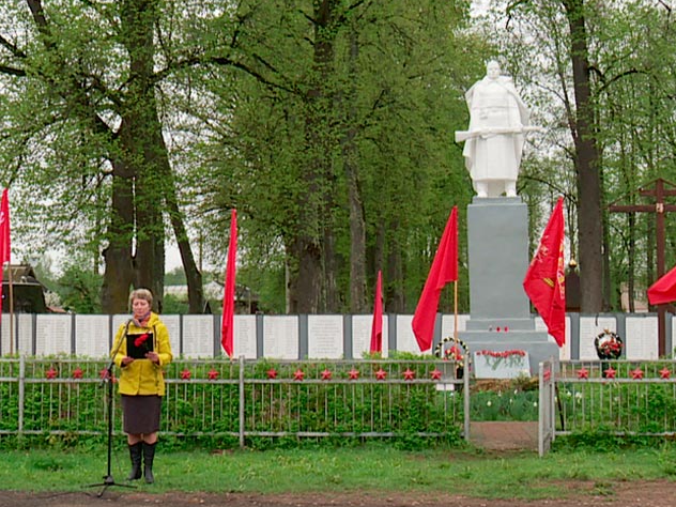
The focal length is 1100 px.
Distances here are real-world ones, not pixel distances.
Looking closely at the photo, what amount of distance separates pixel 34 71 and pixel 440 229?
962 inches

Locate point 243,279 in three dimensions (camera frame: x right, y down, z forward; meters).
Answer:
(-4.25, 1.18, 49.81)

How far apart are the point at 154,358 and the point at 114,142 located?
16.5m

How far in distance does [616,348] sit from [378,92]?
1157 centimetres

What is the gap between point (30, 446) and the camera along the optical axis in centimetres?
1264

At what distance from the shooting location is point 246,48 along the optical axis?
2724 cm

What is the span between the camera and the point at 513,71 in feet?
126

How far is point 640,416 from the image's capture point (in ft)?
40.1

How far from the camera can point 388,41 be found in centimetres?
3155

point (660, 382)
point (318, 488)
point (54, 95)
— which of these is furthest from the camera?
point (54, 95)

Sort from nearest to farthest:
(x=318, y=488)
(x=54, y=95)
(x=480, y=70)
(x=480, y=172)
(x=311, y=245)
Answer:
(x=318, y=488) < (x=480, y=172) < (x=54, y=95) < (x=311, y=245) < (x=480, y=70)

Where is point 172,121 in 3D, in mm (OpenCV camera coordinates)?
(-4233, -3395, 28498)

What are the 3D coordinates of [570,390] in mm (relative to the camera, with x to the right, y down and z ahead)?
(2633, 1555, 12329)

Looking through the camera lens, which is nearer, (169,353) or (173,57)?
(169,353)

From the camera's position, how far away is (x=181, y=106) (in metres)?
27.4

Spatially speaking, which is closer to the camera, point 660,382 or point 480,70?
point 660,382

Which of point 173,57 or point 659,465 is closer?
point 659,465

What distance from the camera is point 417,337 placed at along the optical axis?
49.4 feet

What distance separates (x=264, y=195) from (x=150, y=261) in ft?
11.2

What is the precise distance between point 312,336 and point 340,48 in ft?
28.2

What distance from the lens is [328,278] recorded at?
108ft

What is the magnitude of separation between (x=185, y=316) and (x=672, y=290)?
53.9 ft

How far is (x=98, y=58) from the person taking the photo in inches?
986
